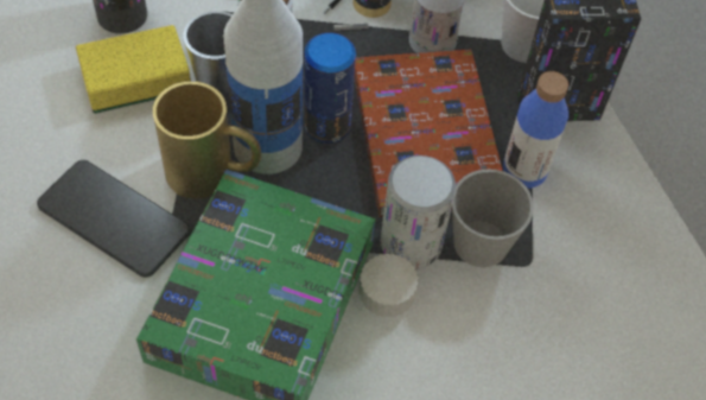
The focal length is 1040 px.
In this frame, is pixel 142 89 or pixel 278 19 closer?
pixel 278 19

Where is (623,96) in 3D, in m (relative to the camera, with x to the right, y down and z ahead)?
(0.411, -0.157, 1.560)

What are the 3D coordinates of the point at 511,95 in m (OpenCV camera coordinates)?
(0.189, -0.124, 1.225)

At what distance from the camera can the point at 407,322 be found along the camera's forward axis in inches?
41.81

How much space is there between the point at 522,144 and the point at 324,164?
0.22 metres

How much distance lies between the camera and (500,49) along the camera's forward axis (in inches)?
49.72

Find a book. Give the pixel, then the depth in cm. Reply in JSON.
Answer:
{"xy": [424, 114], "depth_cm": 117.6}

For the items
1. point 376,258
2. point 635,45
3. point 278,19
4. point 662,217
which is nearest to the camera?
point 278,19

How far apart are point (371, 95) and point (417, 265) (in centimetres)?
21.9

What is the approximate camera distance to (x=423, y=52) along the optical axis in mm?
1245

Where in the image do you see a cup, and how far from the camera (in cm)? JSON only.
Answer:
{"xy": [529, 0], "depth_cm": 125.0}

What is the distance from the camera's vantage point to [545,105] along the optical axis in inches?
41.23

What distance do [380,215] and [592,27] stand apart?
29.9cm

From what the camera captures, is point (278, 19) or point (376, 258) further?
point (376, 258)

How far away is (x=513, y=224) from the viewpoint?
42.99 inches

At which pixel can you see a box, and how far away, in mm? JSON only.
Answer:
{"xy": [583, 46], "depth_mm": 1093}

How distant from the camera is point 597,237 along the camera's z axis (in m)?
1.12

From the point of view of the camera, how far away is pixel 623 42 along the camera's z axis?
3.579 feet

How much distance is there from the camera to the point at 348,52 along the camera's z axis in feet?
3.52

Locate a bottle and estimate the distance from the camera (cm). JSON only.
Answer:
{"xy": [265, 64], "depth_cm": 99.3}

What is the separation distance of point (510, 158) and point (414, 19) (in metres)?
0.21
